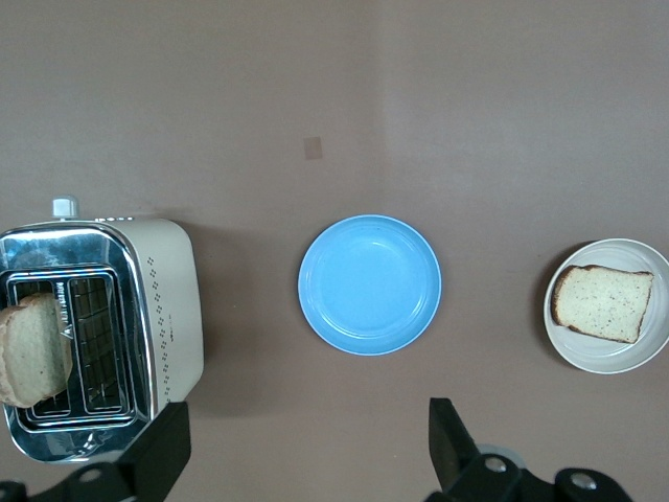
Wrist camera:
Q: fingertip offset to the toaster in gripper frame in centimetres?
20.4 to the left, 2.1 up and 23.3 forward
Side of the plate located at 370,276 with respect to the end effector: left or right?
right
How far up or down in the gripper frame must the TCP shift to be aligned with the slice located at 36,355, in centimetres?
5.4 down
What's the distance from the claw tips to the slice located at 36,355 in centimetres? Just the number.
36.2
